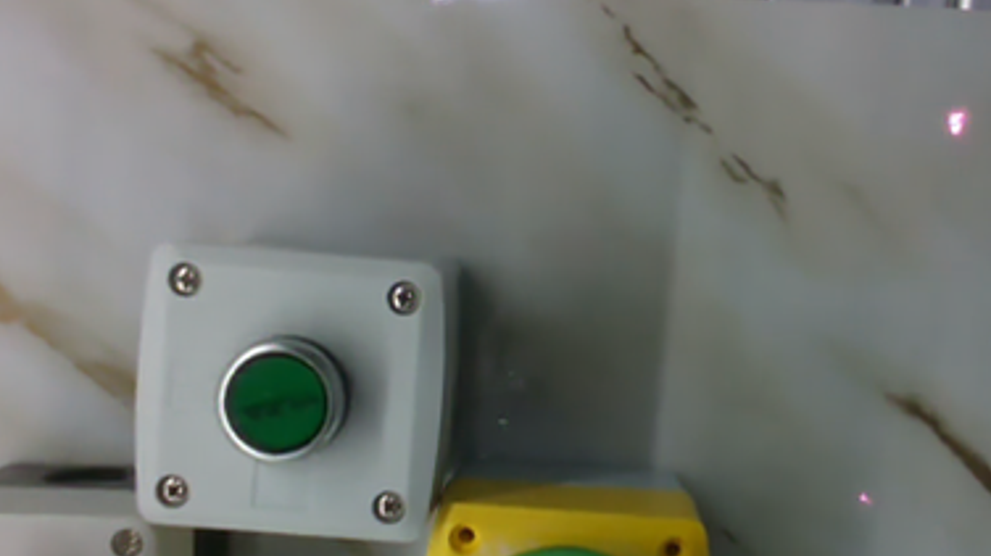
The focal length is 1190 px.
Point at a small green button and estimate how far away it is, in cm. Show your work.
Pixel: (272, 391)
Opposite edges: (222, 404), (328, 404)
Apparent size = 328 - 222 = 106 px
Physical size: about 2.4 cm
Distance = focal length * physical size / apparent size = 1190 * 2.4 / 106 = 26.9 cm
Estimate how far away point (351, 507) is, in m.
0.29
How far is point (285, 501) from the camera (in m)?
0.29
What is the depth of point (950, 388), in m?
0.36
